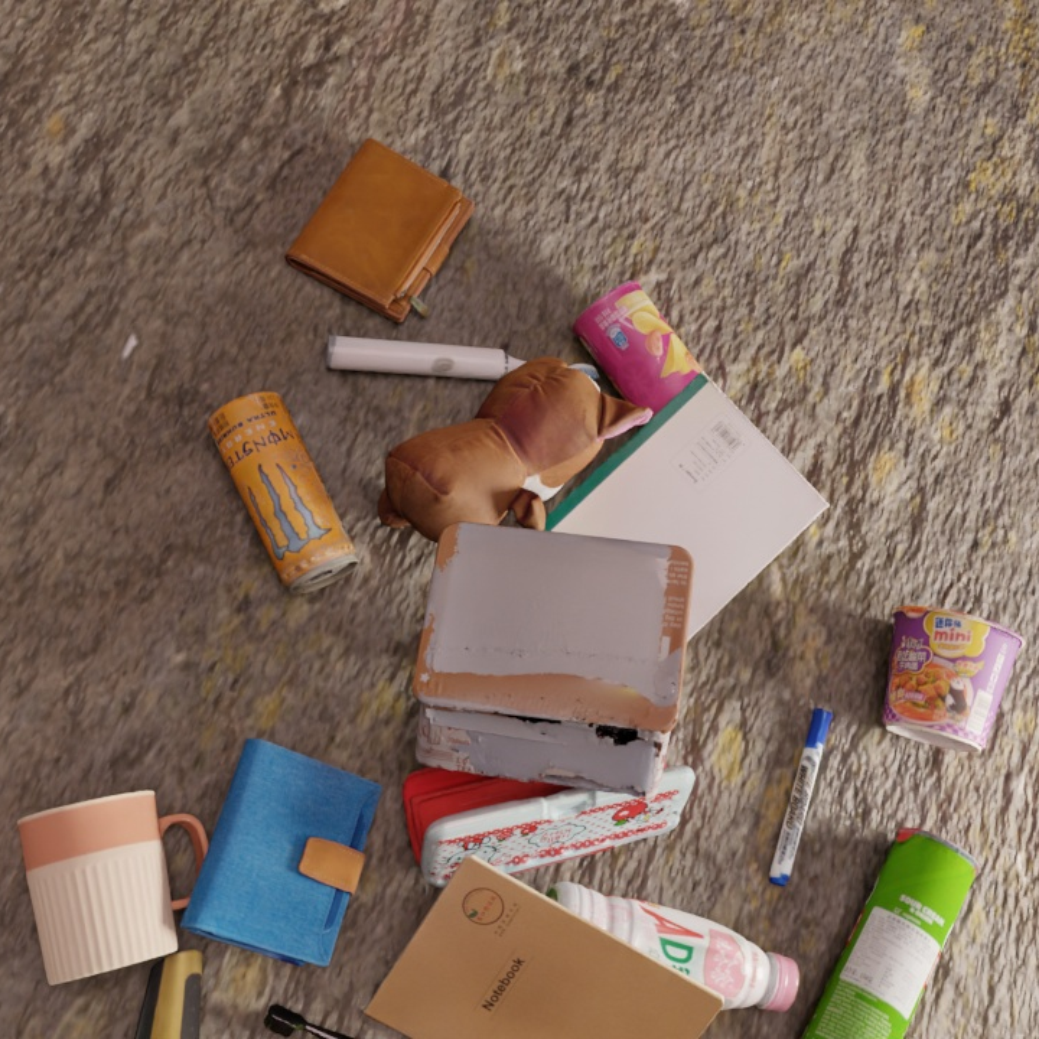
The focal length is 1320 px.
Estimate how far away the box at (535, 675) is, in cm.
91.7
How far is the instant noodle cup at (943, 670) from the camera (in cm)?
108.9
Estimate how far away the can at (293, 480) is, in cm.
98.3
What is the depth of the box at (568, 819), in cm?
95.9
